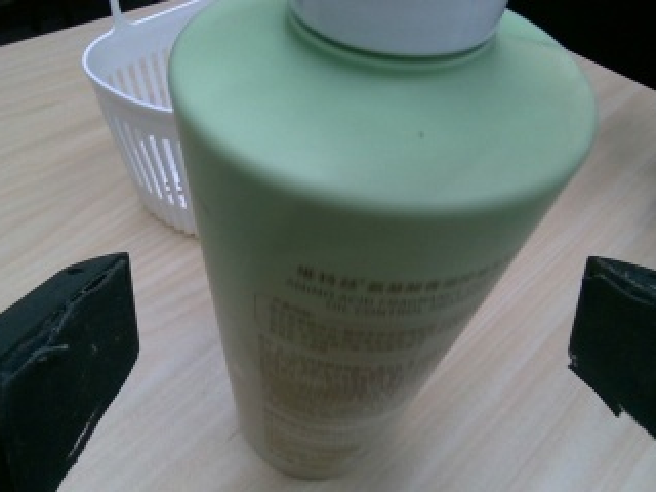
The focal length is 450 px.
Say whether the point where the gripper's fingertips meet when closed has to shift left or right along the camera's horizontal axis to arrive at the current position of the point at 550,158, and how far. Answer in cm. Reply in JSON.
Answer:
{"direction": "right", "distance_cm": 3.1}

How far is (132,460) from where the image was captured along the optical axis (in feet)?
0.65

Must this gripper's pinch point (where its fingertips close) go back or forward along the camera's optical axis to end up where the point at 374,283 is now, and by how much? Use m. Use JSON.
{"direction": "back", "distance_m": 0.033}

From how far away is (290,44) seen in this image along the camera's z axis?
0.08m

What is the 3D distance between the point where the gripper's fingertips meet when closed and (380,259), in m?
0.04

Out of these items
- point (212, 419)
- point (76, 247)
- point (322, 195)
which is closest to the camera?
point (322, 195)

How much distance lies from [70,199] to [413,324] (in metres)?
0.28

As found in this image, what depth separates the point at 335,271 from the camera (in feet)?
0.26

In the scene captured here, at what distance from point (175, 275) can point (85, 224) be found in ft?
0.24

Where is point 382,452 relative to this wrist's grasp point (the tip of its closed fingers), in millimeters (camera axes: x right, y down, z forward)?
(20, 91, 98)

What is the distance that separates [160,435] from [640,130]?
0.45 m

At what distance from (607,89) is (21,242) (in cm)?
51.6

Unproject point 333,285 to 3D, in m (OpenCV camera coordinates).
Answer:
(0.001, 0.007, 0.082)

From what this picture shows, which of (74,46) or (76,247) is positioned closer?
(76,247)

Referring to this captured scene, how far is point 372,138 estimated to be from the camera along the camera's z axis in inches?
2.81

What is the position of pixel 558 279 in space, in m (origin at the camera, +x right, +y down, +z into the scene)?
(0.146, 0.021, 0.286)

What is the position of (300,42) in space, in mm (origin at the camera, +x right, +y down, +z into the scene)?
(-5, -37, 81)

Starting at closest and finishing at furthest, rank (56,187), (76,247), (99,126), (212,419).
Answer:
(212,419) → (76,247) → (56,187) → (99,126)

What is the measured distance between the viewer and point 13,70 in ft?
1.24

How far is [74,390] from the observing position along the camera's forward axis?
0.224 ft

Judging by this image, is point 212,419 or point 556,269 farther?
point 556,269

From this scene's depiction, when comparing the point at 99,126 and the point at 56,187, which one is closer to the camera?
the point at 56,187

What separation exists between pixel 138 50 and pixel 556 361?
0.30 m

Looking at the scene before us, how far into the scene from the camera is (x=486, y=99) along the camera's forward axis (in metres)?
0.08

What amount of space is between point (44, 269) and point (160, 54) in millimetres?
147

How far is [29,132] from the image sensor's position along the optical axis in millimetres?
330

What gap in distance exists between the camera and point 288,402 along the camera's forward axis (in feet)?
0.43
